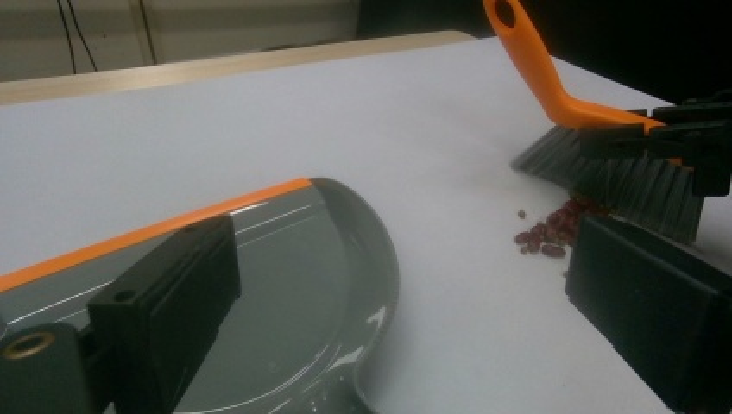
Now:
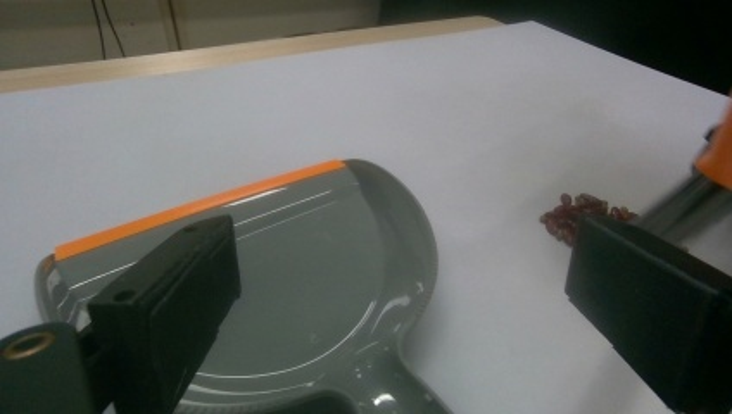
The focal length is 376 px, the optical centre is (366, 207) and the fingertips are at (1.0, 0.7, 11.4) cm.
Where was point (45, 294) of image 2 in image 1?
out of view
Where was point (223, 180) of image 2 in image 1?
[191, 199]
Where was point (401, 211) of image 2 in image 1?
[367, 230]
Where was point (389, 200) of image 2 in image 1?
[355, 219]
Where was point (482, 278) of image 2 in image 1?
[449, 297]
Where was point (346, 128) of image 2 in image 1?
[315, 145]
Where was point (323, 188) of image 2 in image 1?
[293, 207]
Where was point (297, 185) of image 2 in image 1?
[270, 202]
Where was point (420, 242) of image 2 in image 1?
[384, 263]
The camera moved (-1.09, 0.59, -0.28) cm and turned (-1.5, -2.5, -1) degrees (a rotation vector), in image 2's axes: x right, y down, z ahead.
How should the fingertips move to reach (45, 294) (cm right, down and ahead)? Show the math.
In image 1: out of view, so can't triangulate
Depth ~ 16.9 cm
Right of the camera ~ -14.6 cm
Down from the camera ~ 4.0 cm
From the fingertips = (right, down, depth) - fingertips = (-14.6, 4.0, 16.9) - (1.0, 0.7, 11.4) = (-15.6, 3.3, 5.5) cm
Would the fingertips close on that exact spot? no
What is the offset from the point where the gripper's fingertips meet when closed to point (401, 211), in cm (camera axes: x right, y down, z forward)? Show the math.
In image 1: (367, 230)
Lens distortion: small
Without the rotation = (367, 230) rotated by (1.5, 2.5, 1) degrees = (383, 220)
Parallax in x = 383 - 401 = -18 px
Pixels from centre = 383 - 366 = 17 px
Depth = (focal length * move right - pixels from centre * move ahead) / parallax = (376 * (-1.09) - 17 * (-0.28)) / (-18) = (-409.84 - (-4.76)) / (-18) = -405.08 / (-18) = 22.5 cm
Right of the camera = (x - centre x) * depth / focal length = (401 - 366) * 22.5 / 376 = 2.1 cm
Down from the camera = (y - centre y) * depth / focal length = (211 - 207) * 22.5 / 376 = 0.2 cm
From the fingertips = (right, down, depth) - fingertips = (2.1, 0.2, 22.5) - (1.0, 0.7, 11.4) = (1.1, -0.5, 11.1) cm
Would the fingertips close on that exact spot? no
